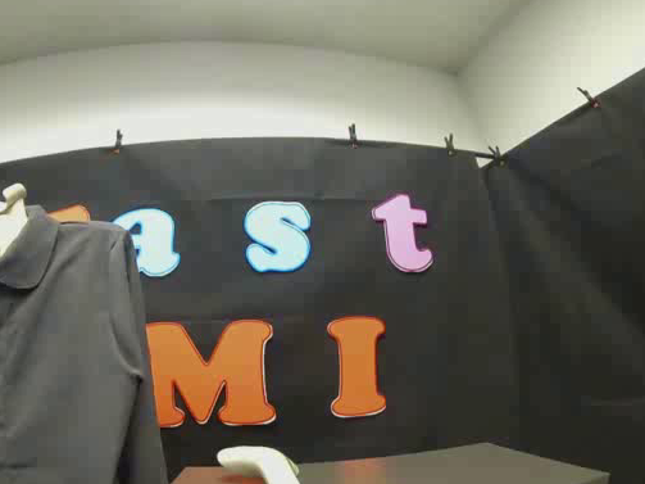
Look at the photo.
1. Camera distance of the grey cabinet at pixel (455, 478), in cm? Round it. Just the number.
47
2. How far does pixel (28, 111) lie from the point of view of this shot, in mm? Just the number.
1538
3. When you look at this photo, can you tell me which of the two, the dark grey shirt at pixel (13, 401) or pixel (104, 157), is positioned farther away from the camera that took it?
pixel (104, 157)
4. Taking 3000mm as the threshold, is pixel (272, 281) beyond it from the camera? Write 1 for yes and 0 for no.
0
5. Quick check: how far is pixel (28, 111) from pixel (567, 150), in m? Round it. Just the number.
2.15
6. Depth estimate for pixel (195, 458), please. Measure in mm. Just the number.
930
